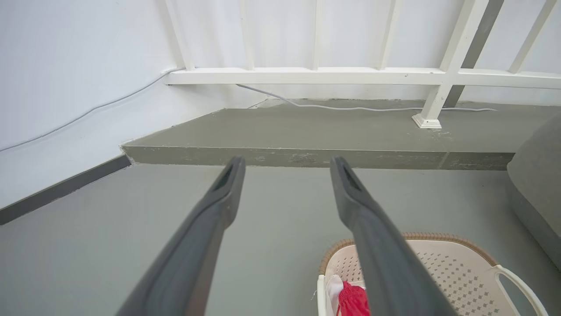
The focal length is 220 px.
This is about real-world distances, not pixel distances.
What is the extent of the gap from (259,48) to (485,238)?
0.91 meters

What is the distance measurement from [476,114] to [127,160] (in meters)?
1.27

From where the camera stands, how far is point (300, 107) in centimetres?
85.0

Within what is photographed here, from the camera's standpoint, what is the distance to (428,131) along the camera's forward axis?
0.70 metres

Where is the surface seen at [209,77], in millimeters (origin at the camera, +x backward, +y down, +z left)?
(-661, -230, 216)

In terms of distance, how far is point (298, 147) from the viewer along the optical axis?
0.66 metres

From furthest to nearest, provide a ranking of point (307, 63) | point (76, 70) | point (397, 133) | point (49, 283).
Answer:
point (307, 63)
point (397, 133)
point (76, 70)
point (49, 283)

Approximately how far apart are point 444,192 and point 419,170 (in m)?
0.10

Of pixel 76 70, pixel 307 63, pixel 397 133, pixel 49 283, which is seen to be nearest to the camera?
pixel 49 283

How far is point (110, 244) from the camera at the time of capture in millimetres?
516

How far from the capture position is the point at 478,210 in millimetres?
547

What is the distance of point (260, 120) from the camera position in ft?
2.58

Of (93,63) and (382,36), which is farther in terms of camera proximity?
(382,36)

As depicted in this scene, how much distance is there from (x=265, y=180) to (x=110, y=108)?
0.51 metres

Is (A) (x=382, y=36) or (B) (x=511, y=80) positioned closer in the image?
(B) (x=511, y=80)

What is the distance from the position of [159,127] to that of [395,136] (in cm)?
79.4

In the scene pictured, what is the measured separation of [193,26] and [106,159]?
1.673 feet

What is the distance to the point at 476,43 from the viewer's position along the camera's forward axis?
0.72 m

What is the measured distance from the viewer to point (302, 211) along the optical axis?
57.1cm

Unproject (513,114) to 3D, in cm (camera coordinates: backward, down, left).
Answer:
(-77.4, -14.0, -89.7)

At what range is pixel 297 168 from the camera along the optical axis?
2.273ft

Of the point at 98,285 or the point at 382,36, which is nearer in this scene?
the point at 98,285

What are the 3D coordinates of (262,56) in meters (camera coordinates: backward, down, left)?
(-0.860, -0.380, 0.070)
